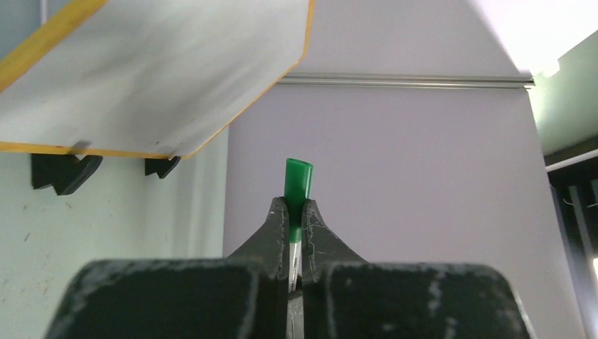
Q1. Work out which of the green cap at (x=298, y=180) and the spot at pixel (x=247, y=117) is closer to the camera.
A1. The green cap at (x=298, y=180).

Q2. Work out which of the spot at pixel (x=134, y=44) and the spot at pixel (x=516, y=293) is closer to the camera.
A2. The spot at pixel (x=134, y=44).

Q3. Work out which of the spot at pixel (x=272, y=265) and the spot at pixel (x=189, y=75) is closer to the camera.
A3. The spot at pixel (x=272, y=265).

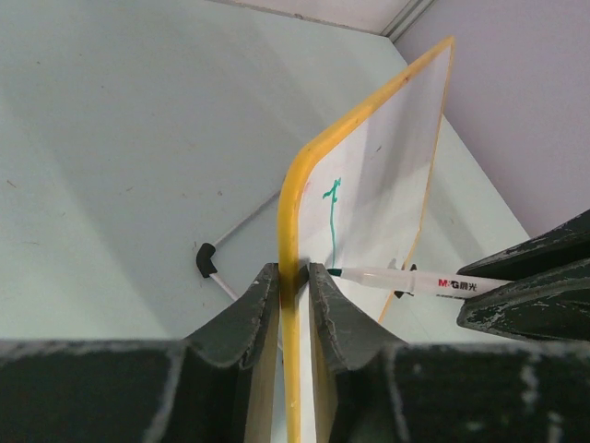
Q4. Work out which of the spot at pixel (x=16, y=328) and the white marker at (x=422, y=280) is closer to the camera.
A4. The white marker at (x=422, y=280).

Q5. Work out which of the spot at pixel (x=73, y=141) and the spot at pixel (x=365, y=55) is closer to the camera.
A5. The spot at pixel (x=73, y=141).

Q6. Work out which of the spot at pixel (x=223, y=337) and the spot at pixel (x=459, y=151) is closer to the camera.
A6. The spot at pixel (x=223, y=337).

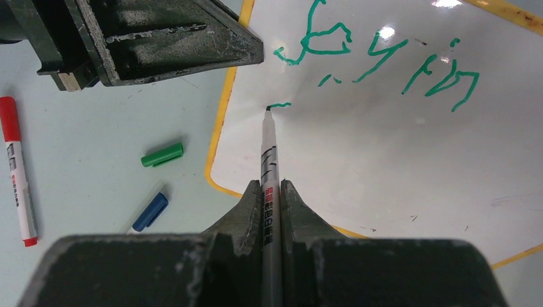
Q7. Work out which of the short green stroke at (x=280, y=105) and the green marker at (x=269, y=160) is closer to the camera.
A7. The green marker.

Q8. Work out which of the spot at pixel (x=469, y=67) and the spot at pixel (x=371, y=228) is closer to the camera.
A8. The spot at pixel (x=469, y=67).

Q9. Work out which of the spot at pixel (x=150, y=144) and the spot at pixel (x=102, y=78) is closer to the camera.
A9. The spot at pixel (x=102, y=78).

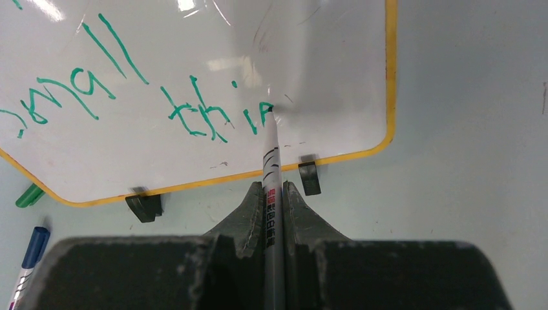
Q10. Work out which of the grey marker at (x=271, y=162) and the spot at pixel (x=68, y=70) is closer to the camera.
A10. The grey marker at (x=271, y=162).

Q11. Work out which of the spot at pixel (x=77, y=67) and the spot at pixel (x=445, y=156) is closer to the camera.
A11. The spot at pixel (x=77, y=67).

